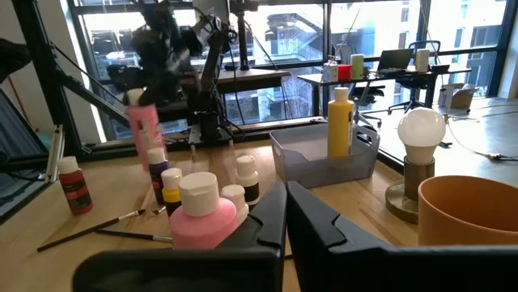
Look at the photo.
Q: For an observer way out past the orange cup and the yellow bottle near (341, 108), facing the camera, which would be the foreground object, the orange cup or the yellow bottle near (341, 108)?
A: the yellow bottle
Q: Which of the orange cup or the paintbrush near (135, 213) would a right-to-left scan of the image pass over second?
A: the paintbrush
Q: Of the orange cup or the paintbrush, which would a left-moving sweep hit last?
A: the paintbrush
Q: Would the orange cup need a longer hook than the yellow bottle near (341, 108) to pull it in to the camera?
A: no
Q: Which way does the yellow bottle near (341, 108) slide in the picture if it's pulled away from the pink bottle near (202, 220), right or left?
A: right
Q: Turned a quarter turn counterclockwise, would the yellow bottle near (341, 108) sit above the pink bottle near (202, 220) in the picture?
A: yes
